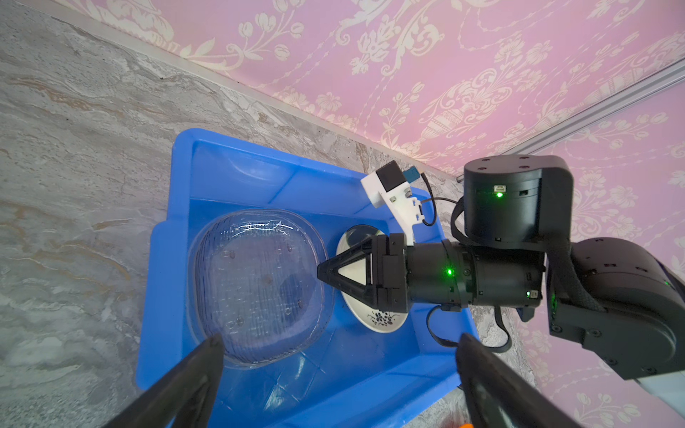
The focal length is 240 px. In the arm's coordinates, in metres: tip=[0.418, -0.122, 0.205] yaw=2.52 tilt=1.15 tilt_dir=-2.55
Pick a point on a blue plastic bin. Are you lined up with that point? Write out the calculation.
Blue plastic bin: at (365, 378)
Where the gripper would land if lowered vertically: (214, 359)
Offset right in the picture ≈ 0.183 m
Offset up in the picture ≈ -0.017 m
Picture right, in the arm's axes = (cos(yaw), sin(yaw)) = (cos(2.52), sin(2.52)) = (-0.813, 0.582)
Picture up, in the arm's axes = (-sin(yaw), cos(yaw)) = (-0.582, -0.813)
Move = offset right * picture right + offset up * picture up = 0.183 * (-0.813, 0.582) + (-0.017) * (-0.582, -0.813) = (-0.139, 0.120) m
Goal = tip + move = (0.418, -0.122) + (-0.139, 0.120) = (0.279, -0.002) m
Distance to move = sqrt((-0.139)^2 + 0.120^2) = 0.184 m
Lined up (within 0.02 m)? 0.184 >= 0.02, so no
